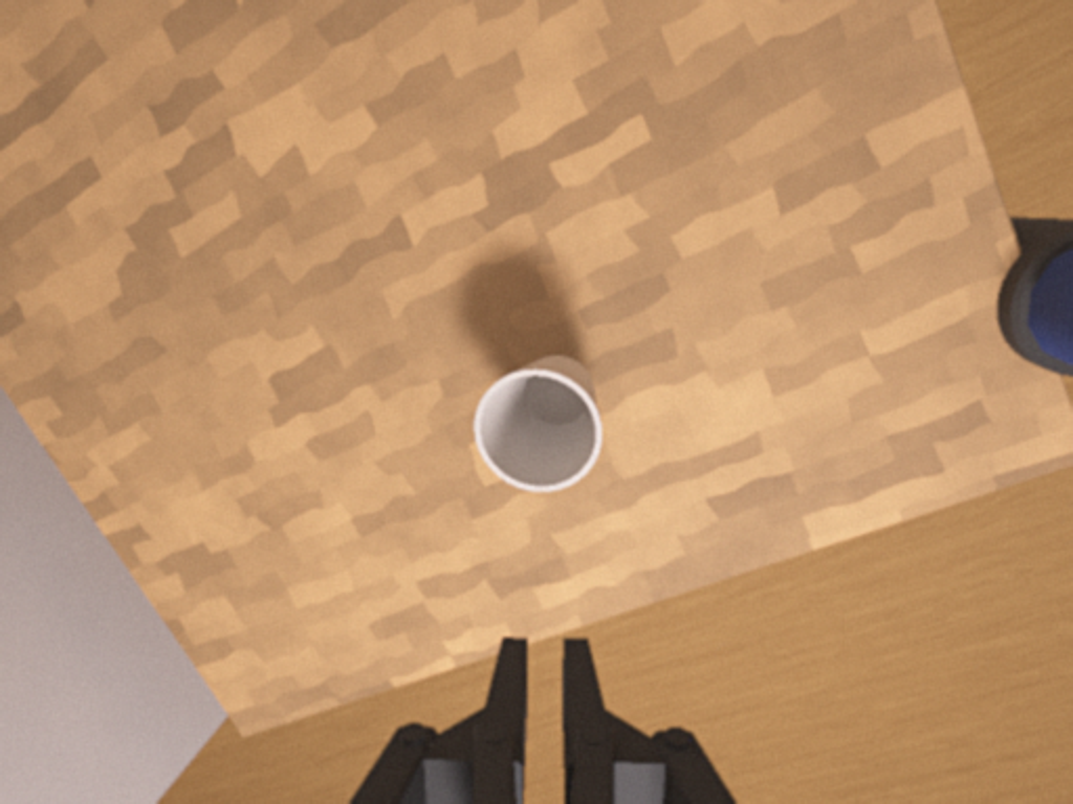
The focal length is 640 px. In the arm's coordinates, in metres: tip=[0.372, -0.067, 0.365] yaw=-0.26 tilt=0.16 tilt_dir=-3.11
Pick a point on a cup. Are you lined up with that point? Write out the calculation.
Cup: at (541, 426)
Spot straight below the gripper: (615, 364)
Offset right in the image ≈ -0.049 m
Offset up in the image ≈ -0.045 m
Image right, in the arm's axes = (cos(yaw), sin(yaw)) = (cos(-0.26), sin(-0.26)) = (0.966, -0.257)
Image up, in the arm's axes = (-sin(yaw), cos(yaw)) = (0.257, 0.966)
Move = offset right * image right + offset up * image up = -0.049 * (0.966, -0.257) + (-0.045) * (0.257, 0.966) = (-0.059, -0.031) m
New position = tip + move = (0.372, -0.067) + (-0.059, -0.031) = (0.313, -0.098) m
Distance to move = sqrt((-0.059)^2 + (-0.031)^2) = 0.067 m
Lined up (within 0.02 m)? 0.067 >= 0.02, so no
